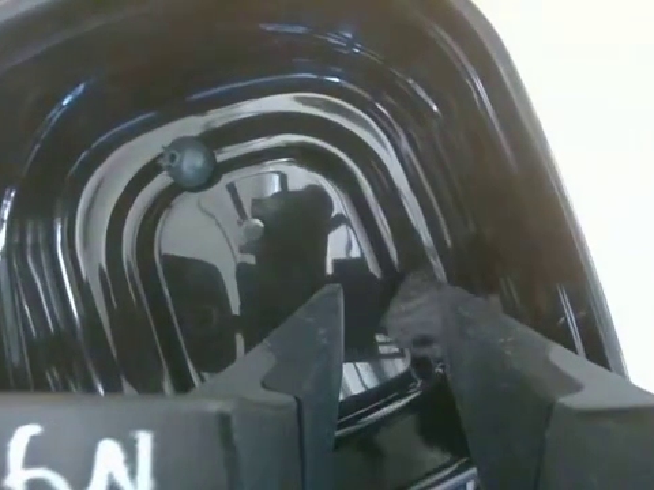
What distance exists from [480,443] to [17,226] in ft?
0.429

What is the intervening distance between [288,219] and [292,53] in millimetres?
50

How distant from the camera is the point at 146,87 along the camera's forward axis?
0.415 feet

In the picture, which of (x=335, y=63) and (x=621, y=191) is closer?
(x=335, y=63)

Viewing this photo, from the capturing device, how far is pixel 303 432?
0.188ft

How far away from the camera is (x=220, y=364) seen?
14.6 cm

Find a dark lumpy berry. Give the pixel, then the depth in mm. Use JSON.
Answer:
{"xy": [417, 312], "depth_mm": 143}

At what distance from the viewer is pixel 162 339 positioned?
0.144 metres

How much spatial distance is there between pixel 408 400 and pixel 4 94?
0.140 m

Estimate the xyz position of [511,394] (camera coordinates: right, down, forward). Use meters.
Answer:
(0.030, 0.024, 0.070)

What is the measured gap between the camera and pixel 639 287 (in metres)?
0.159

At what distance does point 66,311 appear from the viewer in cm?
13.4

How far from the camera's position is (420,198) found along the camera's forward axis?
0.457 feet

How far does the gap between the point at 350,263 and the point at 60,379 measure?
9.4 cm

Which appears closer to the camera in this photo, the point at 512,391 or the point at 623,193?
the point at 512,391

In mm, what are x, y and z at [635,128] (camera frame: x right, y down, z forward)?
(114, -43, 157)

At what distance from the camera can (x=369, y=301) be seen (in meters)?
0.146
